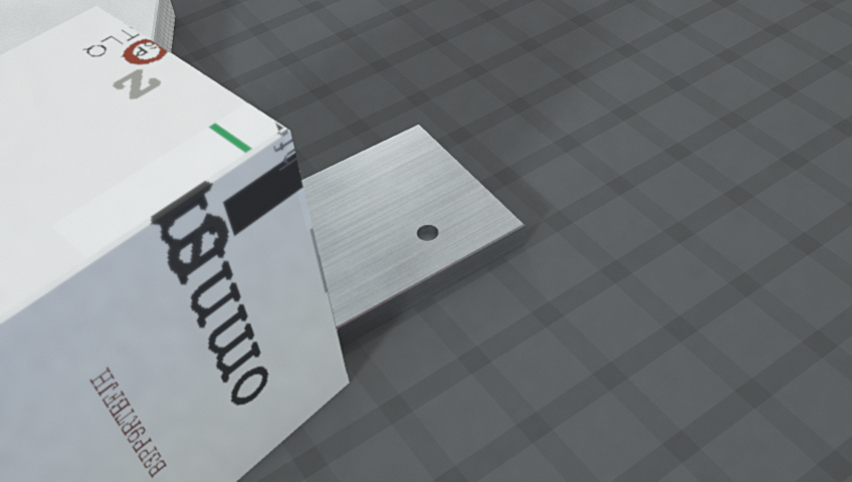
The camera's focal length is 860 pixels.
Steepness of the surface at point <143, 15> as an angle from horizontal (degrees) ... 0
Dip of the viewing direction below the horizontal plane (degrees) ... 48
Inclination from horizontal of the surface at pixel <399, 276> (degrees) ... 0
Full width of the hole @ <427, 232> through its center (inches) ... 0.3
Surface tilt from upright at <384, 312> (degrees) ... 0
